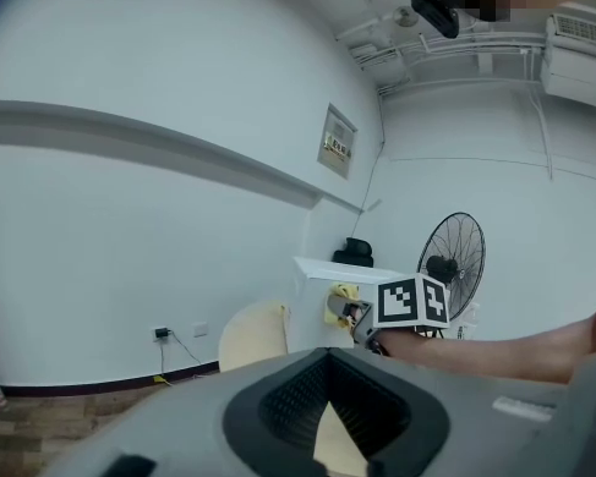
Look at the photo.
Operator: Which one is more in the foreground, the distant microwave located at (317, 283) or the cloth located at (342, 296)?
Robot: the cloth
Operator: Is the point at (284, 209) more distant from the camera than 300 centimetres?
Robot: no
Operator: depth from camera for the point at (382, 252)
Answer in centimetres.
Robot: 179 centimetres
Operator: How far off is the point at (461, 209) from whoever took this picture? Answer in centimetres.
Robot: 127 centimetres
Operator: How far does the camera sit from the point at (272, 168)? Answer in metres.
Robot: 1.17 metres
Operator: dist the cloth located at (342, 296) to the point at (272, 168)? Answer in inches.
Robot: 41 inches
